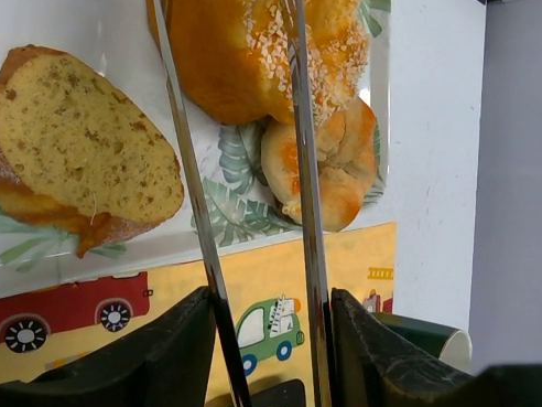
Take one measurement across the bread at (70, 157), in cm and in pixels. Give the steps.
Actual size ~ 8.0 cm
Edge pixels: (19, 221), (123, 94)
Size in pixels = sqrt((123 - 19)**2 + (221 - 94)**2) = 164 px
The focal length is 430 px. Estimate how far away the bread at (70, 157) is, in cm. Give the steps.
Distance = focal length * actual size / size in pixels = 430 * 8.0 / 164 = 21.0 cm
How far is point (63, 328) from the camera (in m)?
0.236
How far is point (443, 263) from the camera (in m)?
0.598
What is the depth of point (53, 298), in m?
0.230
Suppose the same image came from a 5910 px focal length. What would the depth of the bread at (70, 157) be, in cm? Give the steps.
Distance = focal length * actual size / size in pixels = 5910 * 8.0 / 164 = 288.3 cm
